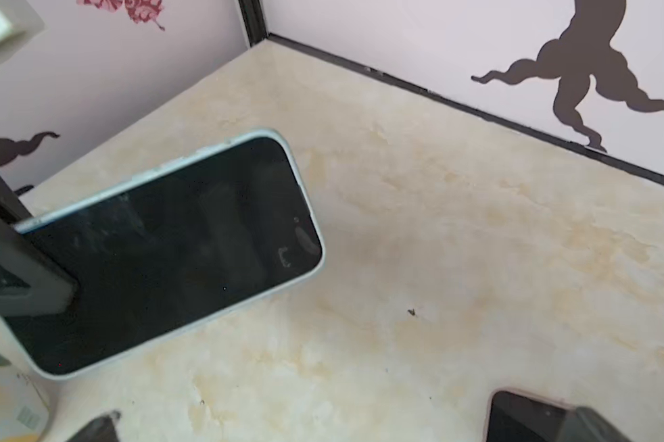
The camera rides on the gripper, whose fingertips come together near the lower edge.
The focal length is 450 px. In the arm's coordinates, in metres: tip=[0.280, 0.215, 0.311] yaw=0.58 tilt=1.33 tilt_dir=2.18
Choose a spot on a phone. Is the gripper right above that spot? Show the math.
Phone: at (199, 237)
Going straight down, the gripper lands: below the image
Gap right in the image ≈ -0.069 m
Gap up in the image ≈ 0.103 m
Image right, in the arm's axes = (cos(yaw), sin(yaw)) = (cos(0.58), sin(0.58)) = (0.836, 0.548)
Image up, in the arm's axes = (-sin(yaw), cos(yaw)) = (-0.548, 0.836)
Move = gap right × image right + gap up × image up = -0.069 × (0.836, 0.548) + 0.103 × (-0.548, 0.836) = (-0.114, 0.048) m
Goal = tip + move = (0.280, 0.215) + (-0.114, 0.048) = (0.166, 0.263) m
Length of the move = √((-0.114)² + 0.048²) = 0.124 m
Lined up (within 0.02 m)? 0.124 ≥ 0.02, so no
